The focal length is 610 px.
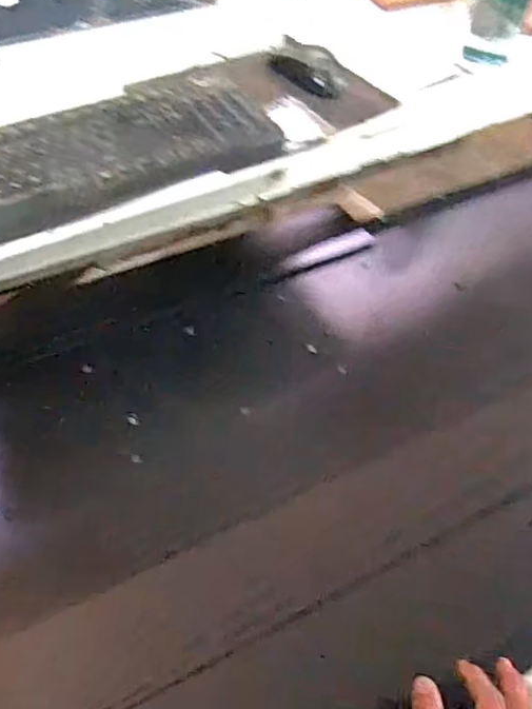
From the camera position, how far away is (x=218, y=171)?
0.681m

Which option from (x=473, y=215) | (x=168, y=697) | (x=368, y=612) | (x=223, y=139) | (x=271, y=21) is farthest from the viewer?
(x=473, y=215)

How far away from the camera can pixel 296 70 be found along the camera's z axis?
82.1 centimetres

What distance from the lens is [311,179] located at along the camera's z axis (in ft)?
2.910

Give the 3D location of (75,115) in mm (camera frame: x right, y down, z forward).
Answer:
(-210, -261, 672)

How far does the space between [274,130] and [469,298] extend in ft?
1.302

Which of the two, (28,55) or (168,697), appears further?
(28,55)

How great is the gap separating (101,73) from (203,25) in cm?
16.2

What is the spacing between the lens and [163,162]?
0.641 m

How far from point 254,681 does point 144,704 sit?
0.319ft

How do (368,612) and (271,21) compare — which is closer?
(368,612)

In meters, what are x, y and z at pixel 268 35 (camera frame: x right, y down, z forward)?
(-0.001, -0.457, 0.914)

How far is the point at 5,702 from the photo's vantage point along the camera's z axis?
47.2 cm

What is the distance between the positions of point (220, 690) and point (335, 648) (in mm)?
111

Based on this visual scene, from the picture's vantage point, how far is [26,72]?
712 millimetres

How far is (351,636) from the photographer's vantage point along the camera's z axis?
55.8 cm

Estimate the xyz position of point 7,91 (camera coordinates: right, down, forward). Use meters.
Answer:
(-0.297, -0.300, 0.697)

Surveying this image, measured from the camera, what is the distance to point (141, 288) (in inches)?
32.30

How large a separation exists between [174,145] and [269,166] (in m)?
0.112

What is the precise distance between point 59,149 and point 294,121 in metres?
0.284

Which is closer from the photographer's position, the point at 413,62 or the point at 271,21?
the point at 271,21

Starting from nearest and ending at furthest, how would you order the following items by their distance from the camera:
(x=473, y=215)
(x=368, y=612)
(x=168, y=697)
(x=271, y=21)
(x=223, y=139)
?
(x=168, y=697)
(x=368, y=612)
(x=223, y=139)
(x=271, y=21)
(x=473, y=215)

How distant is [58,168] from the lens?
0.611 metres
